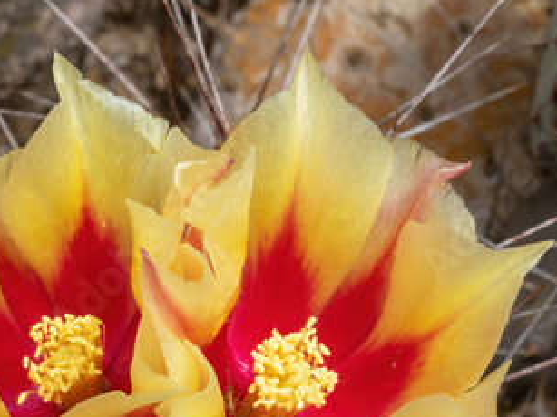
Operator: Tell me the distance from the camera to the yellow petal @ (314,176). Don't use digits.
Robot: Twenty-one centimetres.
Operator: Tell me the distance from the camera to point (160,312). Don't use digits.
Robot: Nineteen centimetres.
Operator: Tell me the distance from the camera to point (318,318). Don't use digits.
Robot: Twenty-two centimetres.
Operator: Tell me the distance from the camera to point (106,185). Don't use digits.
Robot: Twenty-one centimetres.
Operator: Tell me the distance from the camera to point (314,320). Don't use digits.
Robot: Twenty-two centimetres.
Operator: Please estimate how far point (160,312) lies from the yellow petal @ (314,176). Don't use digits.
Robot: Three centimetres.
Operator: Using depth, how far is point (106,185) from point (314,320)? Don't use digits.
Robot: Three centimetres.
